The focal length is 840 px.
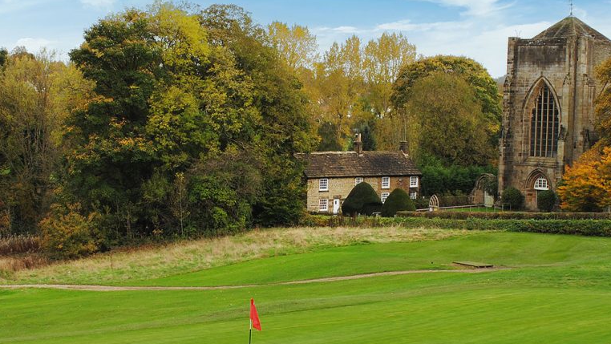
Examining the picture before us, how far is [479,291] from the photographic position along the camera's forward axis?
28.5 metres

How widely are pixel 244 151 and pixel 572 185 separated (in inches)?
892

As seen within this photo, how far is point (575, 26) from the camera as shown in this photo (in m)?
77.4

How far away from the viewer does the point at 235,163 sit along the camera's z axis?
183 ft

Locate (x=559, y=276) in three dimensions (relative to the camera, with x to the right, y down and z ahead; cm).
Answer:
(958, 394, 3159)

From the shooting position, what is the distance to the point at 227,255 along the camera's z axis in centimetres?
4751

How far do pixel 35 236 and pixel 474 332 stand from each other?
4208 cm

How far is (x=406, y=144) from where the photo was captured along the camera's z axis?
80.0 meters

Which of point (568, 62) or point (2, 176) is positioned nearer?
point (2, 176)

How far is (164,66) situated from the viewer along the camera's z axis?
186ft

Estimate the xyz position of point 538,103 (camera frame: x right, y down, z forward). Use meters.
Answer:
(21.52, -6.25, 78.34)

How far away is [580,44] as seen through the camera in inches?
3001

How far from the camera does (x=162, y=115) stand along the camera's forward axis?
5371 centimetres

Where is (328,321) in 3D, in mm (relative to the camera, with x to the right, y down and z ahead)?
(623, 4076, 22688)

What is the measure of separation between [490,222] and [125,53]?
2548cm

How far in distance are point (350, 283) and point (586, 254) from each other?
576 inches

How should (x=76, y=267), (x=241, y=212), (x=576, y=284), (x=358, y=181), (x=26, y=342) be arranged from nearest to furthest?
(x=26, y=342), (x=576, y=284), (x=76, y=267), (x=241, y=212), (x=358, y=181)

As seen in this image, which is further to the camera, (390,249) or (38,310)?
(390,249)

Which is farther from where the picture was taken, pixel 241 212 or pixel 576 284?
pixel 241 212

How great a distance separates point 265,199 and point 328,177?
13482mm

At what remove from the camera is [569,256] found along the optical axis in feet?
142

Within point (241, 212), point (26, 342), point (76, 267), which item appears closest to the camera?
point (26, 342)

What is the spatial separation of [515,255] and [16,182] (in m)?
38.9
